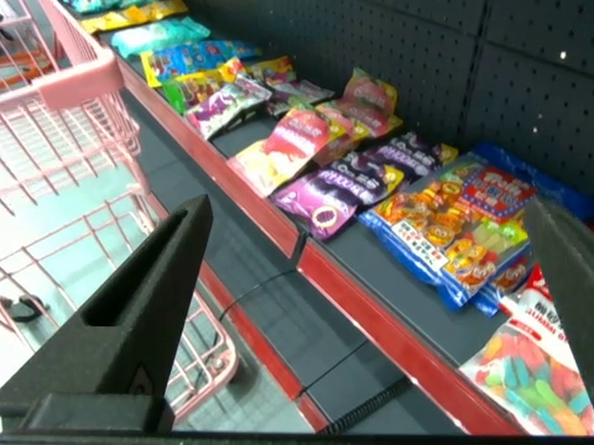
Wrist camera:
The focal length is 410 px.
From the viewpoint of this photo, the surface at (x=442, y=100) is 0.608 m away.
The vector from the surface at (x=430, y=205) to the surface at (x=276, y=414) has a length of 0.580 m.
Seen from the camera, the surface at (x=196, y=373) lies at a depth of 0.900 m.
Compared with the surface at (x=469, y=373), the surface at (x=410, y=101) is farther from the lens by 0.294 m.
